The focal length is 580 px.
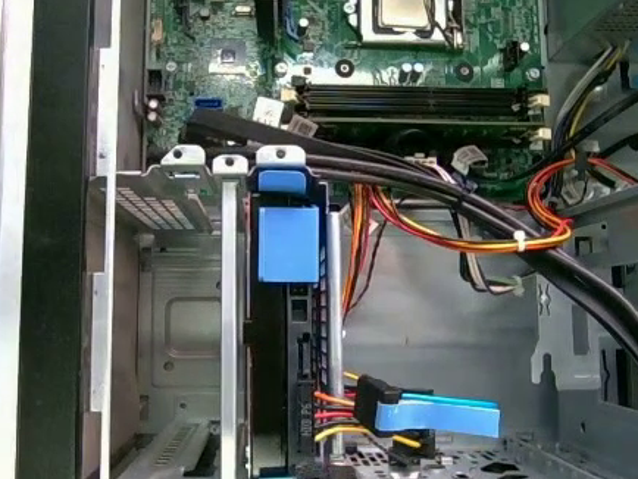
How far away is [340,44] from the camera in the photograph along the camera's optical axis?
0.362 m

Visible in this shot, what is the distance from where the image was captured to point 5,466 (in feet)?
1.076

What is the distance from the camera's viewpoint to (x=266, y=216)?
202 mm

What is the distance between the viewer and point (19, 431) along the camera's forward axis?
17.0 centimetres

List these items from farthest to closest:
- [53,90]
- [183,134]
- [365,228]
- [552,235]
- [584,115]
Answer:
[584,115], [183,134], [365,228], [552,235], [53,90]

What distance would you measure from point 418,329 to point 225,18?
0.738 feet

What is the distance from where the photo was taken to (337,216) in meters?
0.215

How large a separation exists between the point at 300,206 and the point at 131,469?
0.124 meters

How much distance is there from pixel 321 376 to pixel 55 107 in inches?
5.00

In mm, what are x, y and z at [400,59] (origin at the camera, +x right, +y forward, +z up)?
(50, 364, 111)

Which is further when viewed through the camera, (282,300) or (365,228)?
(365,228)

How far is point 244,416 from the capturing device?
0.198m

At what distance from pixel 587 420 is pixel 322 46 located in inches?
10.42

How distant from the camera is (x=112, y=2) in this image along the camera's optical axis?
0.198 metres

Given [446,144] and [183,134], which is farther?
[446,144]

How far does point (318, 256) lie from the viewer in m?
0.203

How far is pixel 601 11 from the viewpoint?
1.069 feet

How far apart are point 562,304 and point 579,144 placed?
0.113 metres

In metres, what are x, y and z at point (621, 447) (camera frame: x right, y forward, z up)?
(0.150, 0.289, -0.103)

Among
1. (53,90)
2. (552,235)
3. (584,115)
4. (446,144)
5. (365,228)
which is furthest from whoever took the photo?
(584,115)

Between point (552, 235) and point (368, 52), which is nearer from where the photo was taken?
point (552, 235)

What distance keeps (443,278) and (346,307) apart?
9.9cm

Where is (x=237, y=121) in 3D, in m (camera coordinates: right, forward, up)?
(-0.039, 0.281, 0.057)
